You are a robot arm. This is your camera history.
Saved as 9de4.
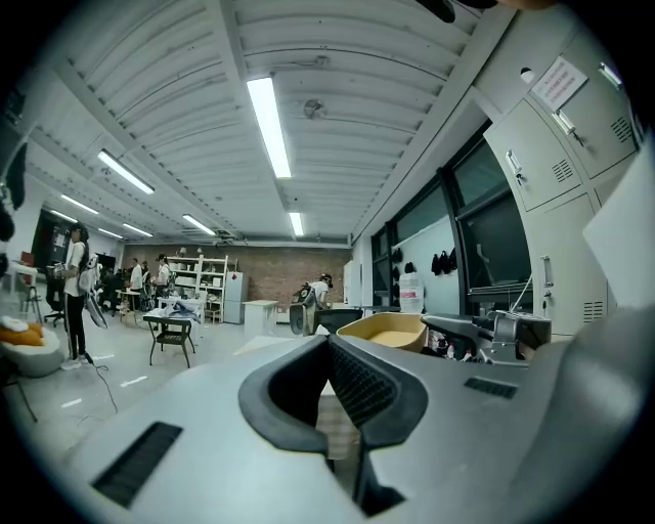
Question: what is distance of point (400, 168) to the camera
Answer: 2.3 meters from the camera.

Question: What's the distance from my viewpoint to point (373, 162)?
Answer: Estimated at 2.3 meters.

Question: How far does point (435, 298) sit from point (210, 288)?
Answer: Looks like 6.6 meters.

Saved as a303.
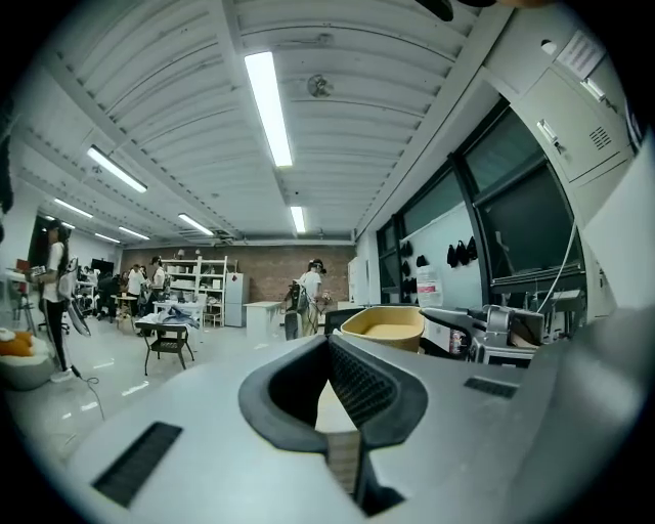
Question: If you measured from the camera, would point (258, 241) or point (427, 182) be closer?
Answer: point (427, 182)

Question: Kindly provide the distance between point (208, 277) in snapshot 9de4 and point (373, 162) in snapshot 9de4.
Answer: That's roughly 6.5 meters.

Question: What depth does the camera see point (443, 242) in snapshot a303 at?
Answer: The depth is 2.1 meters.

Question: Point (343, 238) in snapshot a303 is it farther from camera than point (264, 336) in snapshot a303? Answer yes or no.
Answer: yes

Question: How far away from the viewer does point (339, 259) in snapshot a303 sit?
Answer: Point (339, 259) in snapshot a303 sits about 5.9 meters away.

